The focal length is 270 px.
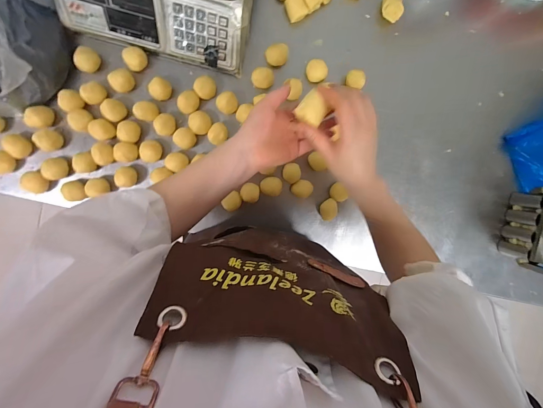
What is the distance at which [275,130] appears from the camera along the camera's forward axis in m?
0.368

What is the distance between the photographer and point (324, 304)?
258mm

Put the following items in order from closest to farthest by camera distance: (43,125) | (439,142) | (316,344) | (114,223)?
(316,344) → (114,223) → (43,125) → (439,142)

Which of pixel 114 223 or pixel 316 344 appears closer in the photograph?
pixel 316 344

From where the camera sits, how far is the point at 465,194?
63.0 cm

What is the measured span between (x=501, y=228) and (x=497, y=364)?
574 millimetres

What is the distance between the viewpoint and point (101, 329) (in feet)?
0.714

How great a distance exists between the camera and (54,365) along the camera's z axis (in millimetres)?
180

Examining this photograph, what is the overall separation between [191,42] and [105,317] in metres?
0.478

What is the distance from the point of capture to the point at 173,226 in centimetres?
36.1

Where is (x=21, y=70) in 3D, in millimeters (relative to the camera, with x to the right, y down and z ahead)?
(-383, -206, 423)

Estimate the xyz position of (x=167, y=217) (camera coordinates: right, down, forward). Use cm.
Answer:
(-13.0, 1.6, 34.6)

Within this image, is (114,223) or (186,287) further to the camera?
(114,223)

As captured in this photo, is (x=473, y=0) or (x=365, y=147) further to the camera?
(x=473, y=0)

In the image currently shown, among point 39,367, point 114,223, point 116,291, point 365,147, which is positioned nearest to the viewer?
point 39,367

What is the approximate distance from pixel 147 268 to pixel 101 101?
1.350ft

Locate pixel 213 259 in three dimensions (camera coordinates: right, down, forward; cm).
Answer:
(-5.8, 5.5, 28.0)

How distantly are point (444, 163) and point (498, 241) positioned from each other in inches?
9.63

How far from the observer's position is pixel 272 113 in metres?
0.358

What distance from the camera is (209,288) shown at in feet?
0.820

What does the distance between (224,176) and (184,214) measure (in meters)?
0.076

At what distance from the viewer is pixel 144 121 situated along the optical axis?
54.4cm

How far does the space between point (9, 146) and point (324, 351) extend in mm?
655
